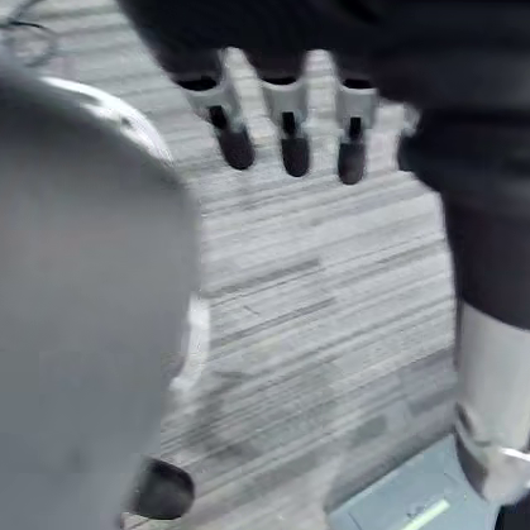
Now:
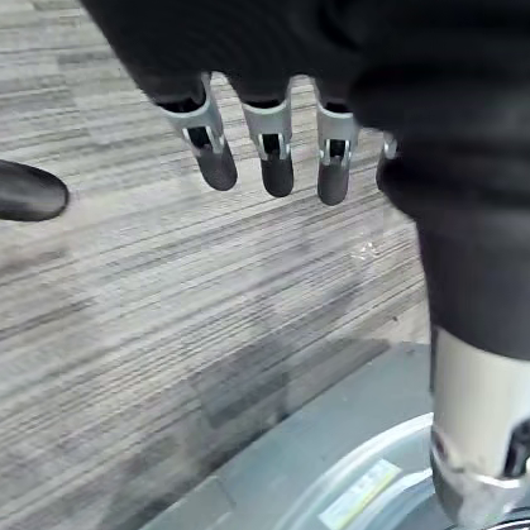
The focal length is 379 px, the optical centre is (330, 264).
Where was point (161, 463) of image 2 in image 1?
[377, 436]
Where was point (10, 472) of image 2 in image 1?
[281, 424]
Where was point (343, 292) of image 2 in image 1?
hidden
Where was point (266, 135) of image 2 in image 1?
on the gripper
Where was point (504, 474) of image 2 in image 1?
on the gripper
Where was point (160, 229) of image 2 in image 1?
[380, 247]
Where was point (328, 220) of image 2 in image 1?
hidden
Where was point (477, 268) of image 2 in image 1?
on the gripper
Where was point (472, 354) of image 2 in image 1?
on the gripper
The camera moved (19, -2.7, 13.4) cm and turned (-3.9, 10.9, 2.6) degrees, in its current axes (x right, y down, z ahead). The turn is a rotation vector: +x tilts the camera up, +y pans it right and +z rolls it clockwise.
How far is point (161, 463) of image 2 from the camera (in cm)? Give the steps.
Same point in image 1: (377, 436)
Lens distortion: small
With the camera's turn undone = (377, 436) rotated by (3.9, -10.9, -2.6) degrees = (311, 404)
Disparity in x = 311 − 161 = 150 px
Pixels from centre = 311 − 330 = -19 px
Depth = (focal length × move right − pixels from centre × move ahead) ÷ disparity = (379 × 19 − (-19) × 13.4) ÷ 150 = (7201 − (-254.6)) ÷ 150 = 7455.6 ÷ 150 = 49.7 cm
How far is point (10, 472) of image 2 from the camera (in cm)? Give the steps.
Same point in image 1: (281, 424)
Lens distortion: small
With the camera's turn undone = (281, 424) rotated by (3.9, -10.9, -2.6) degrees = (214, 404)
Disparity in x = 214 − 10 = 204 px
Pixels from centre = 214 − 330 = -116 px
Depth = (focal length × move right − pixels from centre × move ahead) ÷ disparity = (379 × 19 − (-116) × 13.4) ÷ 204 = (7201 − (-1554.4)) ÷ 204 = 8755.4 ÷ 204 = 42.9 cm
